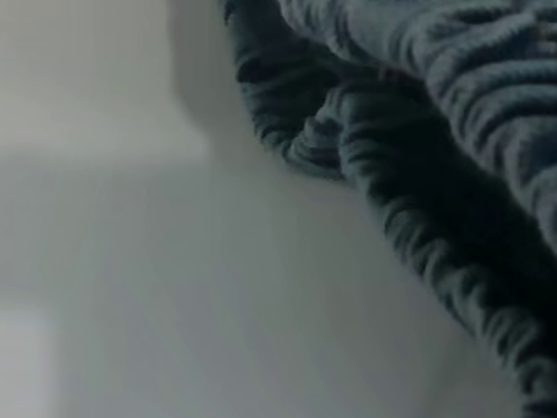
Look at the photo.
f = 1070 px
Q: What's the depth of the spot at [215, 201] in this frame?
a: 0.16 meters
b: 0.24 meters
A: b
Q: How far back from the lens is the spot at [345, 246]?
a: 0.06 meters
b: 0.25 meters
c: 0.12 meters
d: 0.03 meters
A: b
Q: If I'm looking through this camera, how far away is the spot at [174, 180]?
a: 0.42 meters
b: 0.24 meters
c: 0.14 meters
d: 0.72 meters
A: b
Q: How far back from the lens is the spot at [94, 350]?
a: 0.14 meters
b: 0.24 meters
A: b
Q: Tell me how far into the scene the spot at [350, 236] sits, measured from the camera.
a: 0.25 meters
b: 0.36 meters
A: a
Q: Could you estimate how far the spot at [304, 225] is from the camera?
a: 0.13 meters
b: 0.25 meters
A: b
Q: What is the distance between the camera and the spot at [243, 180]?
a: 0.07 meters
b: 0.25 meters
c: 0.04 meters
d: 0.13 meters
A: b
